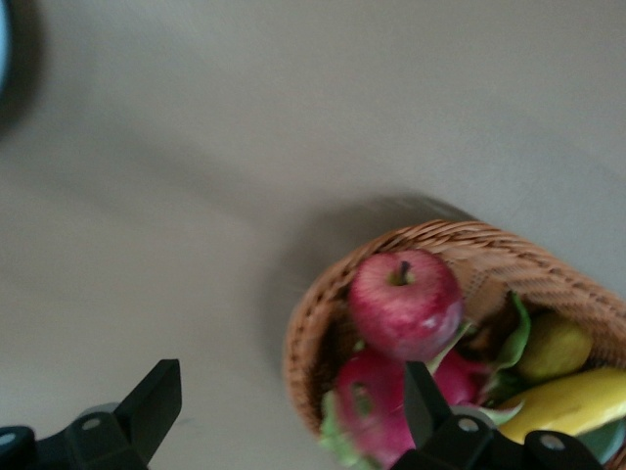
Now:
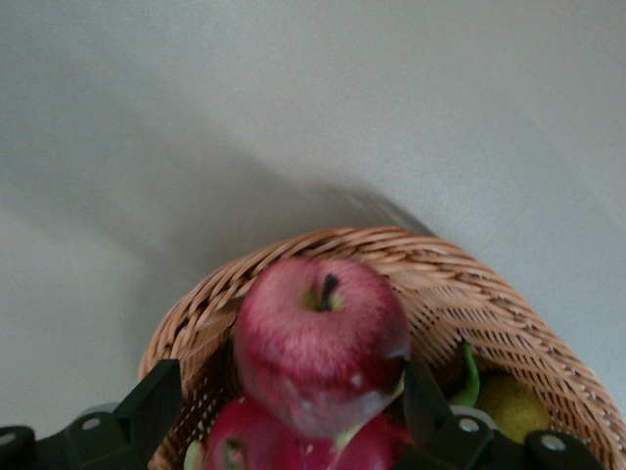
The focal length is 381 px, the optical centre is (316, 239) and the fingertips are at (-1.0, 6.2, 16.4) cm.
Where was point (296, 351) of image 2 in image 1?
[390, 310]
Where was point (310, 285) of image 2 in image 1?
[392, 270]
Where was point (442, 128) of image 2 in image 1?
[460, 137]
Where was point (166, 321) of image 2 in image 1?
[296, 313]
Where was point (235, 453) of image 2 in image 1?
[361, 389]
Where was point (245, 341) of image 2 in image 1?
[356, 310]
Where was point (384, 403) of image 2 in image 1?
[452, 338]
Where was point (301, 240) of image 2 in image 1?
[376, 242]
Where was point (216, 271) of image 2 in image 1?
[323, 274]
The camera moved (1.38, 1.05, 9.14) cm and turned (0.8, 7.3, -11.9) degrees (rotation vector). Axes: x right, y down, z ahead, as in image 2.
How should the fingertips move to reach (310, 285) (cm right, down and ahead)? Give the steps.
Match in image 1: (392, 270)
Lens distortion: small
Without the rotation = (392, 270) rotated by (-0.8, -7.3, 11.9) degrees = (335, 285)
Disparity in x = 335 − 310 = 25 px
Pixels from centre = 335 − 316 = 19 px
Depth = (focal length × move right − pixels from centre × move ahead) / disparity = (381 × 1.38 − 19 × 9.14) / 25 = (525.78 − 173.66) / 25 = 352.12 / 25 = 14.1 cm
Right of the camera = (x − centre x) × depth / focal length = (310 − 316) × 14.1 / 381 = -0.2 cm
Down from the camera = (y − centre y) × depth / focal length = (285 − 239) × 14.1 / 381 = 1.7 cm
Offset = (right, down, depth) − fingertips = (-0.2, 1.7, 14.1) − (-1.0, 6.2, 16.4) = (0.8, -4.5, -2.3) cm
Would closing now pinch that exact spot? no
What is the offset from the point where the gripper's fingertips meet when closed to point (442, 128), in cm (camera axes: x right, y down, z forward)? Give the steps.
Match in image 1: (460, 137)
Lens distortion: small
Without the rotation = (460, 137) rotated by (-0.8, -7.3, 11.9) degrees = (423, 172)
Disparity in y = 172 − 128 = 44 px
Pixels from centre = 172 − 239 = -67 px
Depth = (focal length × move down − pixels from centre × move ahead) / disparity = (381 × 1.05 − (-67) × 9.14) / 44 = (400.05 − (-612.38)) / 44 = 1012.43 / 44 = 23.0 cm
Right of the camera = (x − centre x) × depth / focal length = (442 − 316) × 23.0 / 381 = 7.6 cm
Down from the camera = (y − centre y) × depth / focal length = (128 − 239) × 23.0 / 381 = -6.7 cm
Offset = (right, down, depth) − fingertips = (7.6, -6.7, 23.0) − (-1.0, 6.2, 16.4) = (8.6, -12.9, 6.6) cm
Would closing now pinch that exact spot? no
